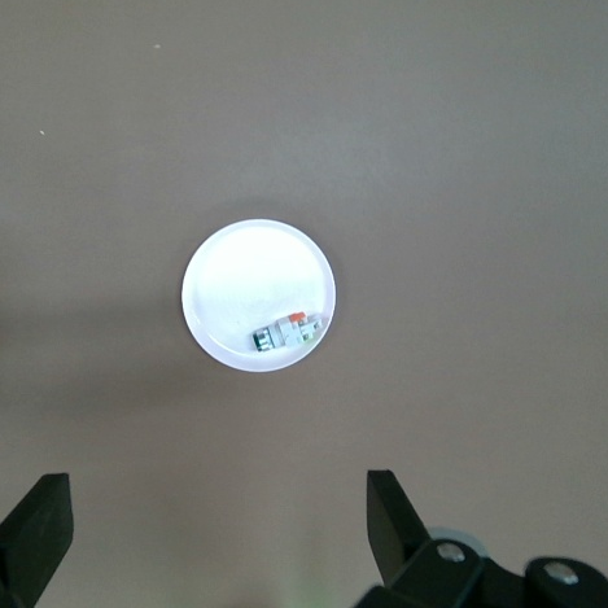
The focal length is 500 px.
[request] With the gripper opened to 90 mm, will the white plate fit between the fingers?
[reply] no
[request] Distance of the white plate from the lens?
[reply] ~612 mm
